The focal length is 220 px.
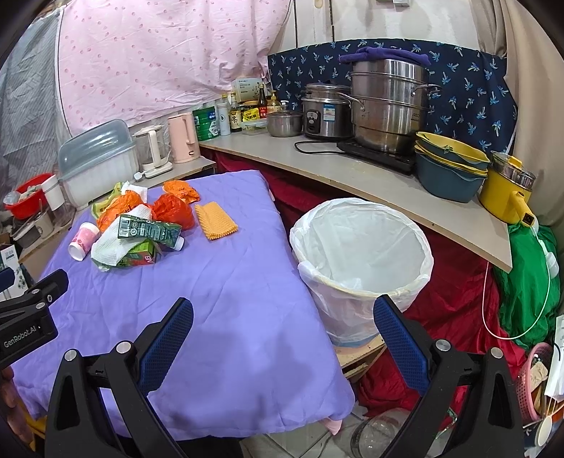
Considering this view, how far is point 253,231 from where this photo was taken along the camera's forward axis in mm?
449

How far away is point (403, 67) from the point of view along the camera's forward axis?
44.4 cm

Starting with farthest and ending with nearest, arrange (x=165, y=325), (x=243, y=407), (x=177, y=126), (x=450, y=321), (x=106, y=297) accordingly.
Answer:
1. (x=177, y=126)
2. (x=450, y=321)
3. (x=106, y=297)
4. (x=243, y=407)
5. (x=165, y=325)

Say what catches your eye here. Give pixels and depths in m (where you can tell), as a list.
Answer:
- glass bowl [377,431]
- bin [362,255]: 0.514 m
- counter [355,176]: 0.578 m

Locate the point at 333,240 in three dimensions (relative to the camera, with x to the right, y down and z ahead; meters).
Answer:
(0.116, 0.025, 0.496)

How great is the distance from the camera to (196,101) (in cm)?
107.6

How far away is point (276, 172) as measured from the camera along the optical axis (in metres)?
0.827

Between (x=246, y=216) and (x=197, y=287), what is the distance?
0.215 m

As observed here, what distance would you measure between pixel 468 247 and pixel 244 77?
1.478 meters

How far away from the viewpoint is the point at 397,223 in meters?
0.424

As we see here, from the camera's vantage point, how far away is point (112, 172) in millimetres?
727

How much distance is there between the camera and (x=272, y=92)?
1170mm

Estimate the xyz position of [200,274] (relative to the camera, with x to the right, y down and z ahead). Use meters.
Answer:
(-0.136, 0.075, 0.351)

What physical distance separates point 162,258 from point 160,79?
40.83 inches

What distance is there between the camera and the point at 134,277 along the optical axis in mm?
338

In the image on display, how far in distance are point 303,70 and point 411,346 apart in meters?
1.396

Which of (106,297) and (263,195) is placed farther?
(263,195)

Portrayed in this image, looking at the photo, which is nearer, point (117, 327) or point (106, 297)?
point (117, 327)
